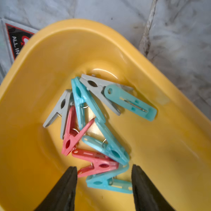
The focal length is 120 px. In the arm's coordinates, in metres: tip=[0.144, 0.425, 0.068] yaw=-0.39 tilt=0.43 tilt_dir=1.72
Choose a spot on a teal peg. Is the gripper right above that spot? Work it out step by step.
Teal peg: pixel (108, 182)
Going straight down, the gripper lands at: (112, 152)
Offset right in the image ≈ -0.005 m
Offset up in the image ≈ -0.038 m
Image right, in the arm's axes = (cos(yaw), sin(yaw)) = (cos(-0.39), sin(-0.39)) = (0.925, -0.380)
Image up, in the arm's axes = (-sin(yaw), cos(yaw)) = (0.380, 0.925)
Move = offset right × image right + offset up × image up = -0.005 × (0.925, -0.380) + (-0.038) × (0.380, 0.925) = (-0.019, -0.033) m
New position = tip + move = (0.144, 0.425) + (-0.019, -0.033) = (0.125, 0.392) m
Length of the move = √((-0.019)² + (-0.033)²) = 0.038 m
Lined up (within 0.02 m)? 0.038 ≥ 0.02, so no
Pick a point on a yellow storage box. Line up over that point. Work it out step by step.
Yellow storage box: pixel (20, 109)
Going straight down, the gripper lands at: (112, 152)
Offset right in the image ≈ -0.082 m
Offset up in the image ≈ 0.044 m
Image right, in the arm's axes = (cos(yaw), sin(yaw)) = (cos(-0.39), sin(-0.39)) = (0.925, -0.380)
Image up, in the arm's axes = (-sin(yaw), cos(yaw)) = (0.380, 0.925)
Move = offset right × image right + offset up × image up = -0.082 × (0.925, -0.380) + 0.044 × (0.380, 0.925) = (-0.059, 0.072) m
New position = tip + move = (0.144, 0.425) + (-0.059, 0.072) = (0.085, 0.497) m
Length of the move = √((-0.059)² + 0.072²) = 0.093 m
Lined up to begin with (within 0.02 m)? 0.093 ≥ 0.02, so no
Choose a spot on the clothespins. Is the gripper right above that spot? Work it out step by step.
Clothespins: pixel (109, 137)
Going straight down, the gripper lands at: (112, 152)
Offset right in the image ≈ -0.003 m
Offset up in the image ≈ 0.014 m
Image right, in the arm's axes = (cos(yaw), sin(yaw)) = (cos(-0.39), sin(-0.39)) = (0.925, -0.380)
Image up, in the arm's axes = (-sin(yaw), cos(yaw)) = (0.380, 0.925)
Move = offset right × image right + offset up × image up = -0.003 × (0.925, -0.380) + 0.014 × (0.380, 0.925) = (0.003, 0.014) m
New position = tip + move = (0.144, 0.425) + (0.003, 0.014) = (0.147, 0.439) m
Length of the move = √(0.003² + 0.014²) = 0.014 m
Lined up (within 0.02 m)? 0.014 < 0.02, so yes
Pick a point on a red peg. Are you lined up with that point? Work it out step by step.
Red peg: pixel (95, 162)
Going straight down, the gripper lands at: (112, 152)
Offset right in the image ≈ -0.020 m
Offset up in the image ≈ -0.015 m
Image right, in the arm's axes = (cos(yaw), sin(yaw)) = (cos(-0.39), sin(-0.39)) = (0.925, -0.380)
Image up, in the arm's axes = (-sin(yaw), cos(yaw)) = (0.380, 0.925)
Move = offset right × image right + offset up × image up = -0.020 × (0.925, -0.380) + (-0.015) × (0.380, 0.925) = (-0.024, -0.006) m
New position = tip + move = (0.144, 0.425) + (-0.024, -0.006) = (0.120, 0.419) m
Length of the move = √((-0.024)² + (-0.006)²) = 0.025 m
Lined up (within 0.02 m)? 0.025 ≥ 0.02, so no
